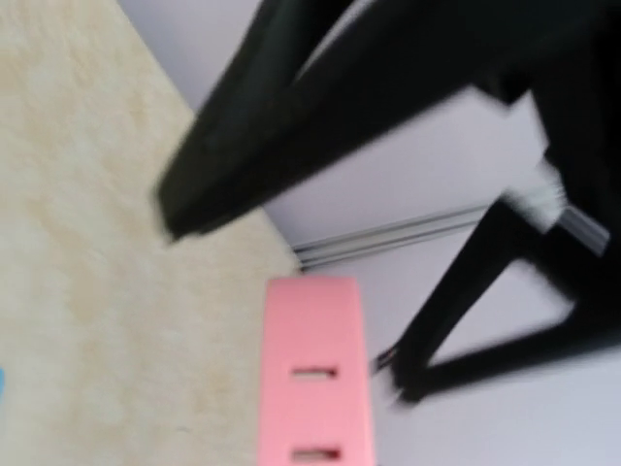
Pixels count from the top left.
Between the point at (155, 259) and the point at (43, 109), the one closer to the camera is the point at (43, 109).
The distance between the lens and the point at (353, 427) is 0.07 meters.
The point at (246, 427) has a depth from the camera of 0.56 meters.
